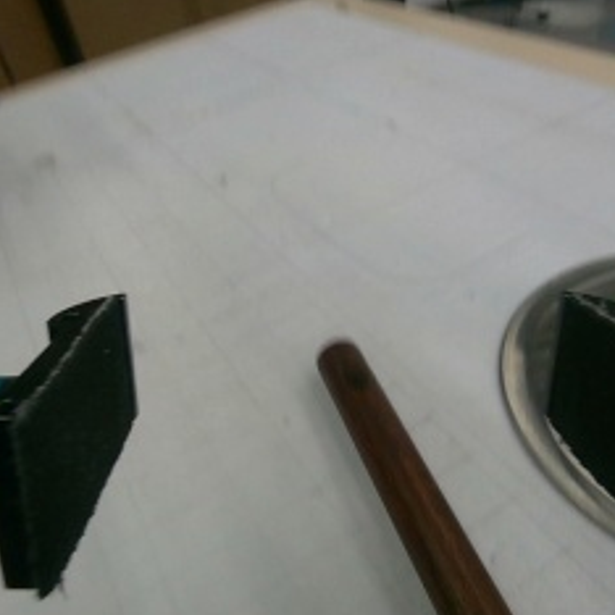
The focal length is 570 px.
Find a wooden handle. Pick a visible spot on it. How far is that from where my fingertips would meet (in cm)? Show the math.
Where the fingertips would meet: at (325, 340), depth ≈ 11.2 cm
Wooden handle: at (406, 487), depth ≈ 16.9 cm
Ahead = object depth − fingertip depth = 16.9 − 11.2 = 5.7 cm
Right of the fingertips ≈ 2.8 cm
Down from the fingertips ≈ 4.7 cm
Distance = √(ahead² + right² + down²) = √(5.7² + 2.8² + 4.7²) = 7.9 cm
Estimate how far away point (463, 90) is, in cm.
40.3
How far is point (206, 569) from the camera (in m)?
0.175
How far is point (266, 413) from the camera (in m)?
0.216
